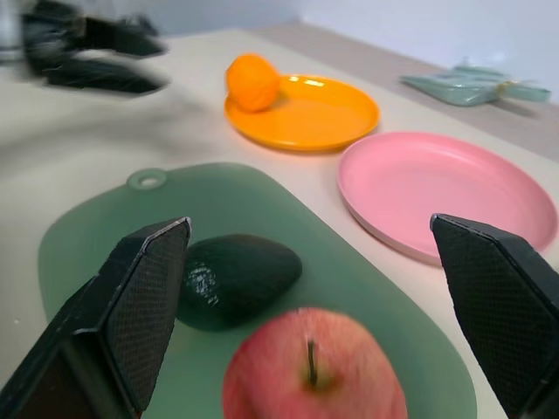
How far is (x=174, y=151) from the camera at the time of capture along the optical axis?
0.38 metres

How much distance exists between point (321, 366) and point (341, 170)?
226 millimetres

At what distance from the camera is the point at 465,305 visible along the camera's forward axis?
0.274 ft

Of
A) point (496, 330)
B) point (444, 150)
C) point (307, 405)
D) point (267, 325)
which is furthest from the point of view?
point (444, 150)

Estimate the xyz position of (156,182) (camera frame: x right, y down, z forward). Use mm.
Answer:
(-114, -26, 331)

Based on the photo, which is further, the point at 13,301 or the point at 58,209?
the point at 58,209

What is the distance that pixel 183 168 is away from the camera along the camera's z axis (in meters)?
0.35

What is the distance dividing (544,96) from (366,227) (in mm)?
419

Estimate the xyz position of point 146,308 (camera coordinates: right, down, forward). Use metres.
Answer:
(-0.026, 0.020, 0.070)

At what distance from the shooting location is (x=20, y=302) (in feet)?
0.75

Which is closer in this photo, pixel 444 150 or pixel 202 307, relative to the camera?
pixel 202 307

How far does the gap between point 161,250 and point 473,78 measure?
59.3 centimetres

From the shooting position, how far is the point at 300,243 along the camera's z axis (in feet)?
0.91

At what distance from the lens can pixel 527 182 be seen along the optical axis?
0.32 metres

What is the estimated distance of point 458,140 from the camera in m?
0.37

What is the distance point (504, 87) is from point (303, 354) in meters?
0.55

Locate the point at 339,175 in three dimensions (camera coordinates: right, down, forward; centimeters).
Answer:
(5.9, -3.1, 32.1)

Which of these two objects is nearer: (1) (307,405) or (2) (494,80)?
(1) (307,405)

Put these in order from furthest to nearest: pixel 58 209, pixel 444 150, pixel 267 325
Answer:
pixel 444 150
pixel 58 209
pixel 267 325

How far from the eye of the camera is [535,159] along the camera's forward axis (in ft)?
1.24

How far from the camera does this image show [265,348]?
150mm

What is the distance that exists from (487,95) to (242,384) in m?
0.55

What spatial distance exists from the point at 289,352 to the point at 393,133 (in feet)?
1.01
